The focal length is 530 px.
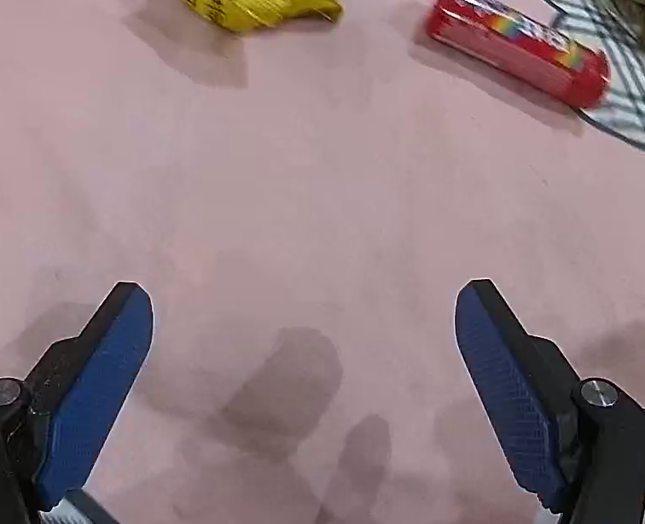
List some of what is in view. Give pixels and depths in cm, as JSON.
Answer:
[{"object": "red cylindrical candy tube", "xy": [517, 44], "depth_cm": 21.2}, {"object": "pink tabletop", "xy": [240, 189], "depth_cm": 17.2}]

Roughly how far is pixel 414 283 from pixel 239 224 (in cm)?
6.0

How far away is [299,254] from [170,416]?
64 millimetres

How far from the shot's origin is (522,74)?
224 millimetres

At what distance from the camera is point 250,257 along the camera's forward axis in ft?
0.533

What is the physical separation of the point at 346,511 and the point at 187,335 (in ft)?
0.221

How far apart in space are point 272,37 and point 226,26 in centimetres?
2.1

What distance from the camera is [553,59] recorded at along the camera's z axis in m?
0.212

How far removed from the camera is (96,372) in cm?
8.9

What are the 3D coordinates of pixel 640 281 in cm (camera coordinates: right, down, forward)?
(13.3, 1.4, 19.4)

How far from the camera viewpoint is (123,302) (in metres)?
0.106

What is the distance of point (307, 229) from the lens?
0.171 metres

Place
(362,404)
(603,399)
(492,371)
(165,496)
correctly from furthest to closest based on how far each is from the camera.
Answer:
(362,404)
(165,496)
(492,371)
(603,399)

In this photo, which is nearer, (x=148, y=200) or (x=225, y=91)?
(x=148, y=200)

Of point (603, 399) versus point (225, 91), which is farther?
point (225, 91)

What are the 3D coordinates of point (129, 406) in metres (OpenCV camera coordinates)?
(-0.051, 0.041, 0.134)

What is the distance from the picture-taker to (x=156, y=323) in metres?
0.146

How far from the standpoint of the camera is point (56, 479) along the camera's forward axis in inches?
2.72
